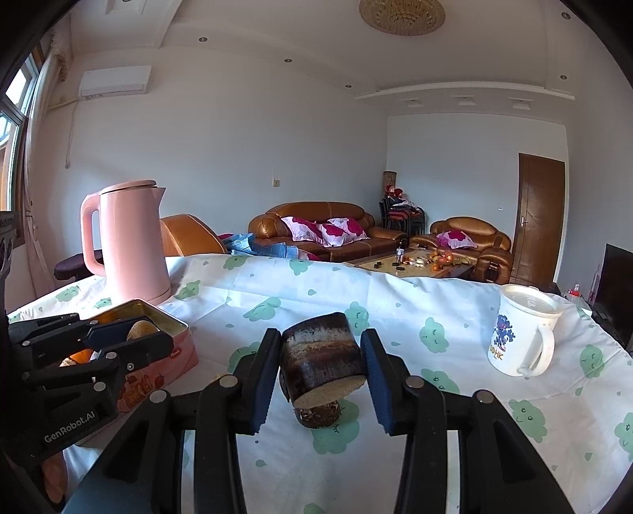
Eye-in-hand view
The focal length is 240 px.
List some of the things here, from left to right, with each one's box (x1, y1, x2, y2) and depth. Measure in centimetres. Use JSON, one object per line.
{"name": "pink electric kettle", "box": [81, 180, 171, 304], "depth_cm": 33.7}
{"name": "brown round object", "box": [127, 320, 159, 340], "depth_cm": 12.8}
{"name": "brown leather armchair", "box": [161, 214, 228, 257], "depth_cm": 125.9}
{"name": "brown leather sofa", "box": [248, 202, 406, 262], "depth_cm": 255.3}
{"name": "pink floral pillow", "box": [281, 217, 327, 246], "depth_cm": 252.4}
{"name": "brown round object", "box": [294, 401, 341, 429], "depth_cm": 17.7}
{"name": "pink floral pillow", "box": [318, 222, 354, 247], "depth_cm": 273.8}
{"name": "pink floral pillow", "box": [328, 218, 370, 241], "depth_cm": 311.8}
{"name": "coffee table", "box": [349, 248, 475, 279], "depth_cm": 184.8}
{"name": "brown leather sofa", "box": [410, 217, 513, 285], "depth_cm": 251.2}
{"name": "pink floral pillow", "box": [437, 230, 477, 249], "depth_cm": 297.1}

